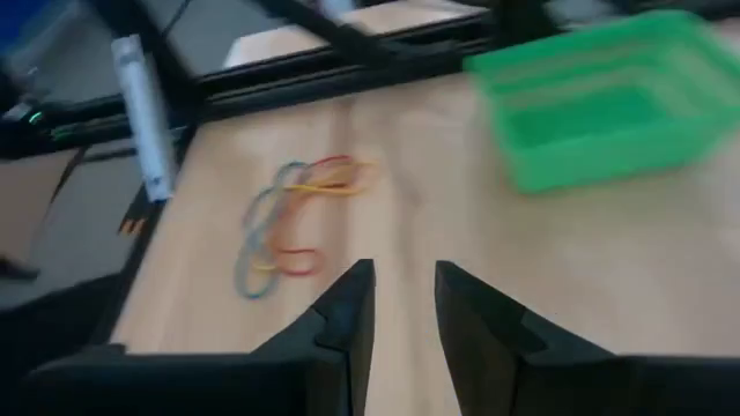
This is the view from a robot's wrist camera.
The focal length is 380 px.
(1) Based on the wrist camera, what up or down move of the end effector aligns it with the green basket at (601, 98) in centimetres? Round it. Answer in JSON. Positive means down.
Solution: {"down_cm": -3}
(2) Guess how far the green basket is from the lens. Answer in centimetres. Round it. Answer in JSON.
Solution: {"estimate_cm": 31}
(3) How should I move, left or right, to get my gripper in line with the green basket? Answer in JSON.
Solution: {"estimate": "right"}
